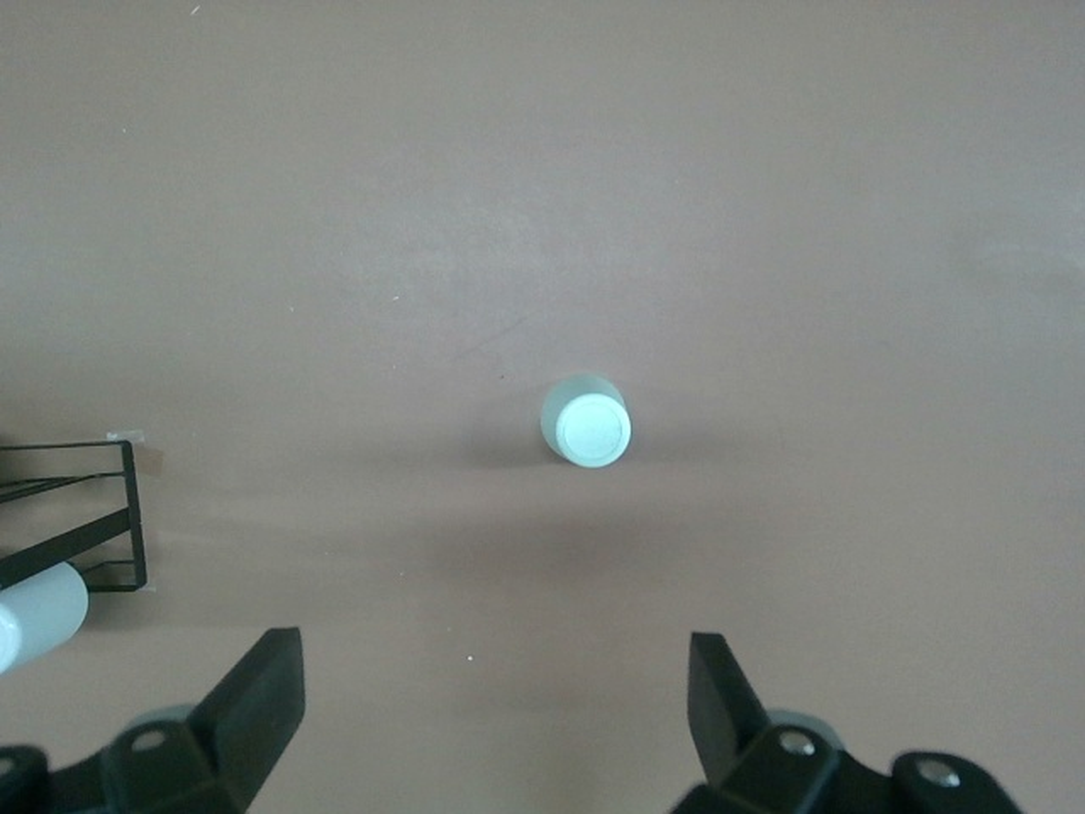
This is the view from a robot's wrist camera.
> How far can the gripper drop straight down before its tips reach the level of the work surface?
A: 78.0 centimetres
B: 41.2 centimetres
B
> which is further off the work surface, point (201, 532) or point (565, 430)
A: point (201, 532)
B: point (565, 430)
B
